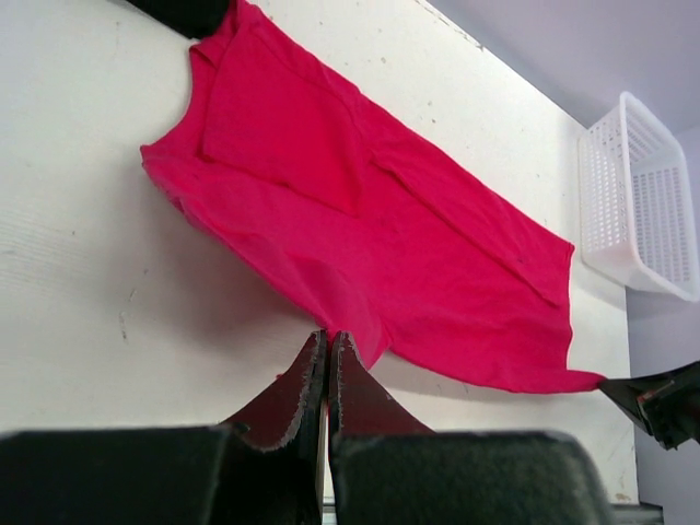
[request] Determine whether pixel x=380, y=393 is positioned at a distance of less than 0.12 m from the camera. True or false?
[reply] True.
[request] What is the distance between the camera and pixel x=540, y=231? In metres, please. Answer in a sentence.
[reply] The distance from the camera to pixel x=540, y=231 comes out to 0.699 m.
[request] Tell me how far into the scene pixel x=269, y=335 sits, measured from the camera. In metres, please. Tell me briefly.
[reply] Measured from the camera, pixel x=269, y=335 is 0.412 m away.
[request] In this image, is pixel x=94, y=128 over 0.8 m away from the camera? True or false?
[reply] False.
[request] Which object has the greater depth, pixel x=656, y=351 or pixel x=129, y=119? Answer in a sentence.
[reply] In terms of distance to the camera, between pixel x=656, y=351 and pixel x=129, y=119 the larger belongs to pixel x=656, y=351.
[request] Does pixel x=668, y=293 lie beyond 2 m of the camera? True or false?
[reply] False.
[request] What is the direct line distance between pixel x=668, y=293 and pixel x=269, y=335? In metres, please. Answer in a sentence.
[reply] Pixel x=269, y=335 lies at a distance from pixel x=668, y=293 of about 0.735 m.
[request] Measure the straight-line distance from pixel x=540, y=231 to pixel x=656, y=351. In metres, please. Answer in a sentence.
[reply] The actual distance between pixel x=540, y=231 and pixel x=656, y=351 is close to 0.374 m.
